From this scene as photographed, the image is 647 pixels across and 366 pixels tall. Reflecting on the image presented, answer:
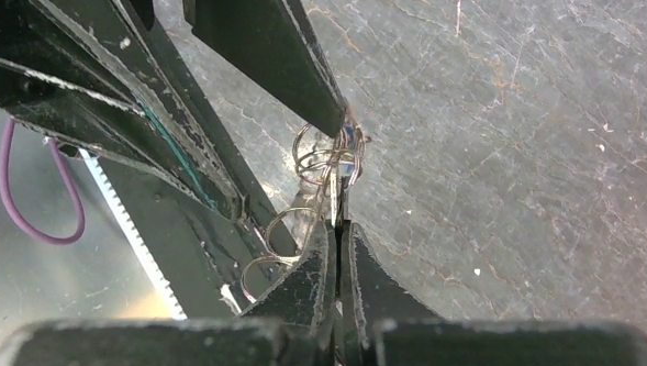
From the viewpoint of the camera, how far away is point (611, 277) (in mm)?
501

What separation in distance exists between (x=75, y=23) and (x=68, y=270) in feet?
1.672

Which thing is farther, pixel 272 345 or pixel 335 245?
pixel 335 245

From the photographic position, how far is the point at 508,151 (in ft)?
1.740

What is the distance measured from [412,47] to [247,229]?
28.6 cm

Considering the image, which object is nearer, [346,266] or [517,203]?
[346,266]

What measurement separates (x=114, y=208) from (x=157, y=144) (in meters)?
0.455

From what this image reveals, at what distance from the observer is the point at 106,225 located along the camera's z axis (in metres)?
0.546

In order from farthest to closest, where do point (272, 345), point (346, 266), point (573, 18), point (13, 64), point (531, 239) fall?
point (573, 18) → point (531, 239) → point (13, 64) → point (346, 266) → point (272, 345)

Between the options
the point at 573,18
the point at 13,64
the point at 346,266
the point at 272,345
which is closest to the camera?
the point at 272,345

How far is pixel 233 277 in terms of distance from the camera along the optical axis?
52.7cm

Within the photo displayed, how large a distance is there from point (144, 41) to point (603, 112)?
21.95 inches

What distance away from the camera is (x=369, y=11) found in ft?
1.865

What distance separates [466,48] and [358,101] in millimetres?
144

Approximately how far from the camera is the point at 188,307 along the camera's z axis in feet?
1.719

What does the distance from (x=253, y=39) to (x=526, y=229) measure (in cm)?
44.7

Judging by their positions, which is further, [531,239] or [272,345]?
[531,239]

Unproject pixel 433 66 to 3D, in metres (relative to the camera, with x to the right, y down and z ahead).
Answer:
(0.130, -0.138, 0.552)

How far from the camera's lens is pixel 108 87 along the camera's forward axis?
12.8 centimetres

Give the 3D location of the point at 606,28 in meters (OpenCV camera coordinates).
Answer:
(0.340, -0.186, 0.546)

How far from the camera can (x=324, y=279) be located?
0.097m

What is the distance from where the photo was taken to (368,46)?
561mm

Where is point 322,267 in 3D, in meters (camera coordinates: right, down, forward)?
(0.000, 0.019, 0.105)
